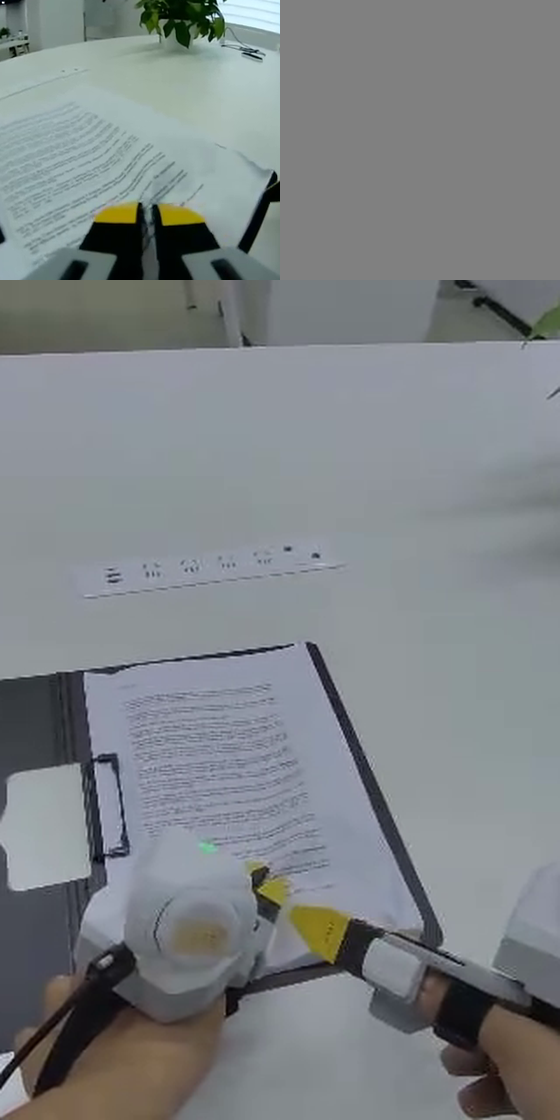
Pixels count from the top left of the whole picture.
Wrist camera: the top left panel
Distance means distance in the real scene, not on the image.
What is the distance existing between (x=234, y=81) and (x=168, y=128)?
285 millimetres

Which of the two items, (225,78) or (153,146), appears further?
(225,78)

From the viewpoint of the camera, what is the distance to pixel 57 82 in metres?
0.364

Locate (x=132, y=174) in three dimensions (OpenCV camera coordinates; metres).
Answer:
(-0.006, 0.027, 0.150)

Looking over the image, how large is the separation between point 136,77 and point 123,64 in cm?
12.2

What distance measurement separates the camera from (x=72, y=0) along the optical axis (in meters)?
2.071

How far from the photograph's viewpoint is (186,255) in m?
0.060

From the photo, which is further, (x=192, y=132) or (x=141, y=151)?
(x=192, y=132)

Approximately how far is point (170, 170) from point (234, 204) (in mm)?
58

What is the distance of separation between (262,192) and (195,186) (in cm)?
5.6

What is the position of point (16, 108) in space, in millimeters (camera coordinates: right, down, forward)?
(-208, -46, 269)

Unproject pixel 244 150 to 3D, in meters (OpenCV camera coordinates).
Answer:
(0.112, 0.014, 0.184)

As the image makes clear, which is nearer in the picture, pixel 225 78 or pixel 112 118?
pixel 112 118

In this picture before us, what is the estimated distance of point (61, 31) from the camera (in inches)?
87.29

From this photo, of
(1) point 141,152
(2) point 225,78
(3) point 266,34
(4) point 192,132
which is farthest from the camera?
(3) point 266,34

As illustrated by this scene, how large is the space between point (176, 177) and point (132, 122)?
0.303 ft

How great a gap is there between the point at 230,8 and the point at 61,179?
2.402m

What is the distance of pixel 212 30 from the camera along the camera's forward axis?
0.666 meters

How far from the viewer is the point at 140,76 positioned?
0.387 m

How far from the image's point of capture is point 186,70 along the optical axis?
43.3cm

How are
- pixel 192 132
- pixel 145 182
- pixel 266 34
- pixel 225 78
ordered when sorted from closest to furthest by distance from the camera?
1. pixel 145 182
2. pixel 192 132
3. pixel 225 78
4. pixel 266 34

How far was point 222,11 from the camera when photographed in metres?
1.711

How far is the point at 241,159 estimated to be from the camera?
15.5 centimetres
